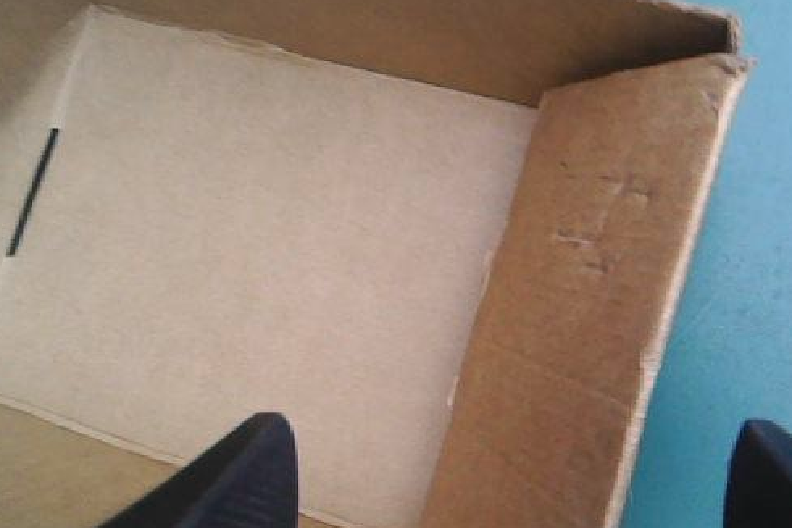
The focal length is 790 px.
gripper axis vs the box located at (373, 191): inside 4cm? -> No.
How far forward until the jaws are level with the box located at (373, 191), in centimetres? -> 21.2cm.
